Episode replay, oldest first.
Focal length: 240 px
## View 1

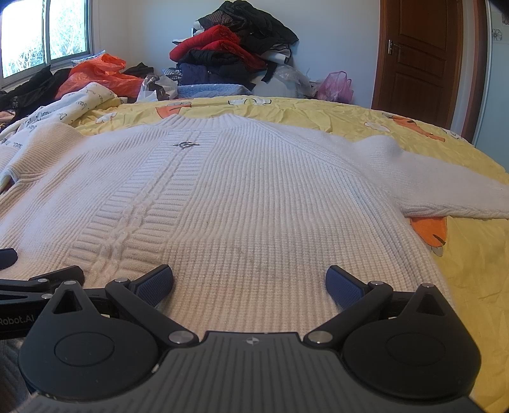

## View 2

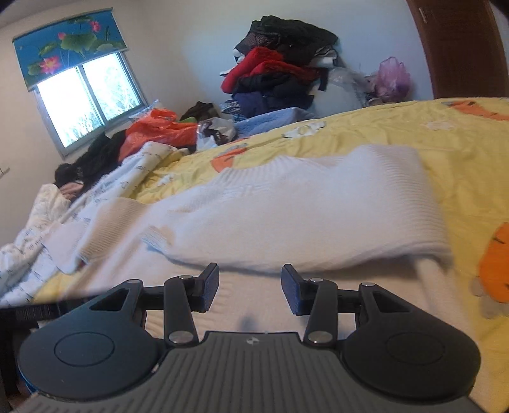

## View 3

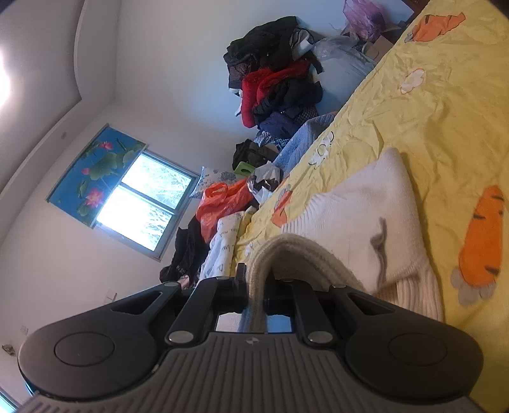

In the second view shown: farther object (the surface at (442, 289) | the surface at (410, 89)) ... The surface at (410, 89)
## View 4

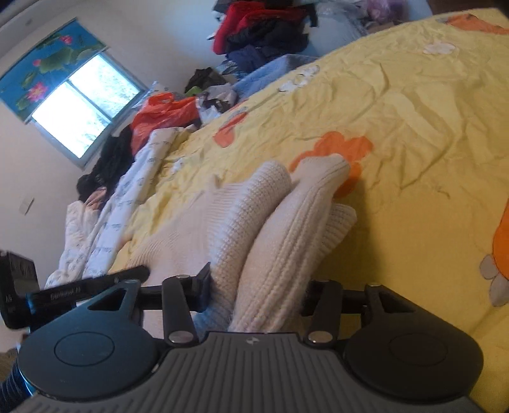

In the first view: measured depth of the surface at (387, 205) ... 163 millimeters
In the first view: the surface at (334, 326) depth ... 61 millimeters
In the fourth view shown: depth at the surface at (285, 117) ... 356 millimeters
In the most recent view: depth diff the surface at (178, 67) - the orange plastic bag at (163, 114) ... 1496 millimeters
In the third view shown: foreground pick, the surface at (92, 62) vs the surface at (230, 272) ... The surface at (230, 272)
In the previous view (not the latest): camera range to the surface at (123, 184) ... 2383 millimeters
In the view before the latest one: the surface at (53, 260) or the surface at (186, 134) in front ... The surface at (53, 260)
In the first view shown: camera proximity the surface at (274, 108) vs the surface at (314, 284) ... The surface at (314, 284)
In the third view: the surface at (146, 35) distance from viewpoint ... 1840 millimeters
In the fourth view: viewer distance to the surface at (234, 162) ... 387 millimeters
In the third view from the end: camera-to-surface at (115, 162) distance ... 953 millimeters
